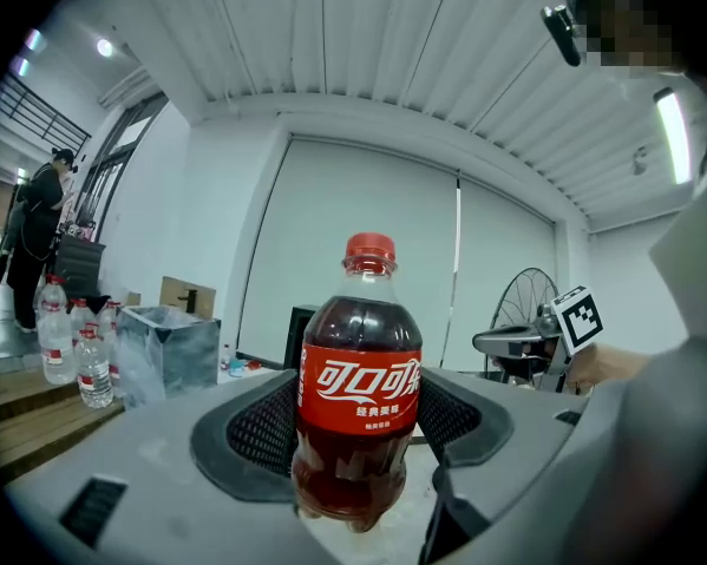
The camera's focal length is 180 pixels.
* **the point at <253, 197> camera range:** 1.15 m
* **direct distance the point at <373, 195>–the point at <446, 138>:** 0.92 m
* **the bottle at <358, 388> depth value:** 0.06 m
